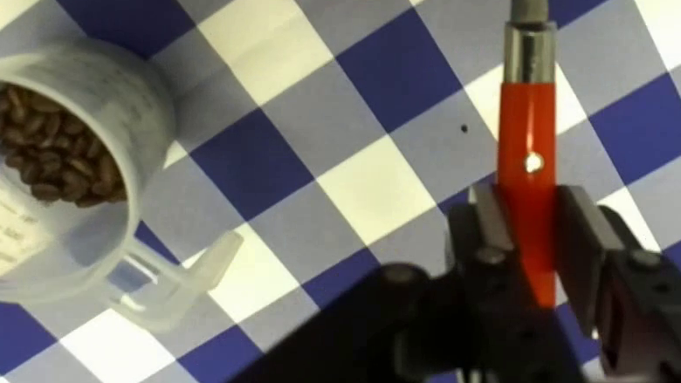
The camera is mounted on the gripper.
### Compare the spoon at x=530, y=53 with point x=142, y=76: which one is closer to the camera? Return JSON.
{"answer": "spoon at x=530, y=53"}

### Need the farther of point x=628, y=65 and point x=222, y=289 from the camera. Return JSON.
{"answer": "point x=222, y=289"}

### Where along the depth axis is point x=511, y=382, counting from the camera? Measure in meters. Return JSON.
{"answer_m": 0.088}

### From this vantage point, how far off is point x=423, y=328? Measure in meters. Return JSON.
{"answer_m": 0.118}

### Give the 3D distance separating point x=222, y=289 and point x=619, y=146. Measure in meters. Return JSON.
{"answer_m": 0.206}

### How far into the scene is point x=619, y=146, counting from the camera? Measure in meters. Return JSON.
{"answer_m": 0.287}

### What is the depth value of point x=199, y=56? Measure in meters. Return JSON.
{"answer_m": 0.278}

